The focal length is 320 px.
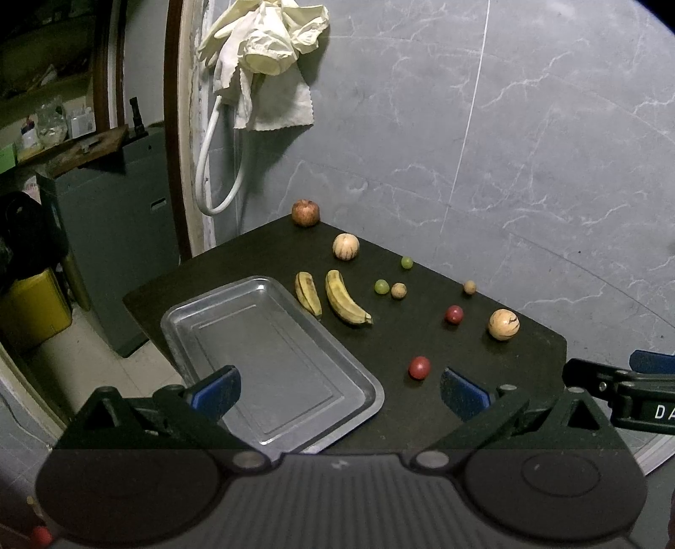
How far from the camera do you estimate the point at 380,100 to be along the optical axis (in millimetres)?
514

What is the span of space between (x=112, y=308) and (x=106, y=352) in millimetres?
315

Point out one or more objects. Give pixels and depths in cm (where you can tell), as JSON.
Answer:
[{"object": "red apple", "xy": [306, 212], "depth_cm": 67.7}, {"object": "grey cabinet", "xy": [110, 237], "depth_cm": 90.4}, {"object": "empty metal tray", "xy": [236, 321], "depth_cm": 45.4}, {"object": "yellow container", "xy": [33, 304]}, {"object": "grey marble wall", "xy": [506, 148], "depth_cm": 43.3}, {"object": "black table", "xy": [421, 414], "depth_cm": 36.5}]

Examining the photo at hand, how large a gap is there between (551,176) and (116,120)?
197.6 cm

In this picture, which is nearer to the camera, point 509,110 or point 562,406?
point 562,406

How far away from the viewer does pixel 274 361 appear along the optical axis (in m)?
0.407

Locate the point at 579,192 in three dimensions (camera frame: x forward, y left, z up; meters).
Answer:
(0.388, -0.395, 0.164)

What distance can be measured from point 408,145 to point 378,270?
25.0 centimetres

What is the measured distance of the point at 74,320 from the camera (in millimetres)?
1246

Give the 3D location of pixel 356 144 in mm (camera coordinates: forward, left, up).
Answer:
(592, -31, 302)

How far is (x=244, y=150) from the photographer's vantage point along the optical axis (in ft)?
2.427

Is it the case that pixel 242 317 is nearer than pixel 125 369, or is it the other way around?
pixel 242 317

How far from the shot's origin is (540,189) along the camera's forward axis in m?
0.431

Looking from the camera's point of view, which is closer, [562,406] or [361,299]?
[562,406]

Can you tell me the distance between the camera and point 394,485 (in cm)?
4.7

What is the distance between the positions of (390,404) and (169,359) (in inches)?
11.92

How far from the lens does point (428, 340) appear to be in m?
0.470

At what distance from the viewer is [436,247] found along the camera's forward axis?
1.980 ft
